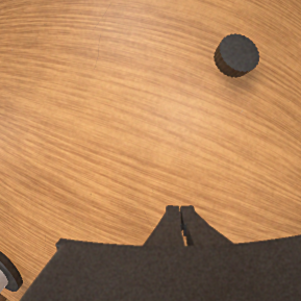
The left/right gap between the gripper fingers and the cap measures 5cm right.
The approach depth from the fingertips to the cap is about 2cm.
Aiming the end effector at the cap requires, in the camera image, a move up.
